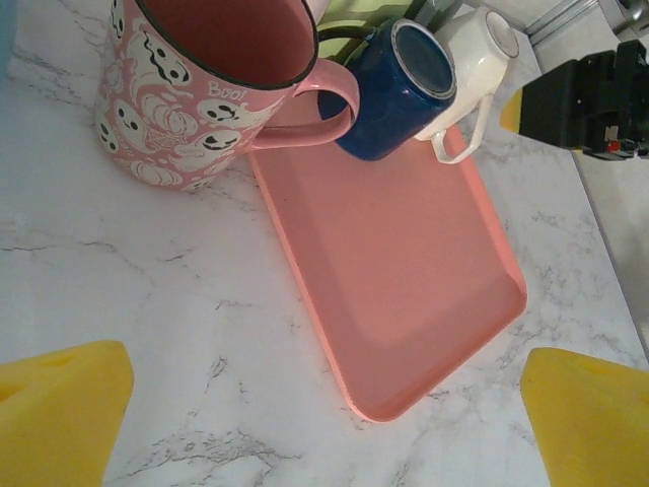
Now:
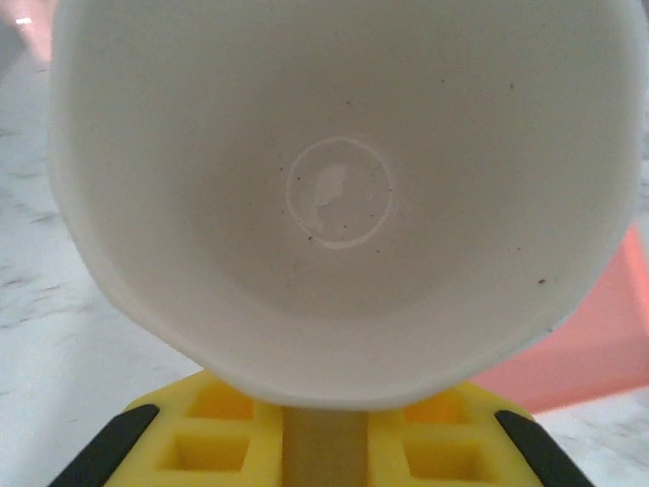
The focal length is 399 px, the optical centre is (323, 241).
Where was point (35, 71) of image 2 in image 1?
out of view
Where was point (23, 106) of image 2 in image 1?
out of view
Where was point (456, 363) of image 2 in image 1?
moved
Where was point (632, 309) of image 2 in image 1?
[491, 253]
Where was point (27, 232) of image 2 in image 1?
out of view
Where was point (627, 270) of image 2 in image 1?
[482, 218]
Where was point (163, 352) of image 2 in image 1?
out of view
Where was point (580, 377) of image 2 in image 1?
[467, 330]
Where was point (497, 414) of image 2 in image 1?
on the gripper
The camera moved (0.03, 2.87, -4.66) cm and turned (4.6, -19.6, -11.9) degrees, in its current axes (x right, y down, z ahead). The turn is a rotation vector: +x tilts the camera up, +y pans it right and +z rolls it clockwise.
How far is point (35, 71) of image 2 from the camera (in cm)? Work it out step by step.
In image 1: out of view, so can't triangulate
Estimated depth ≈ 26.9 cm
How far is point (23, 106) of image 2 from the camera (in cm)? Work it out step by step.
In image 1: out of view, so can't triangulate
Estimated depth ≈ 26.1 cm
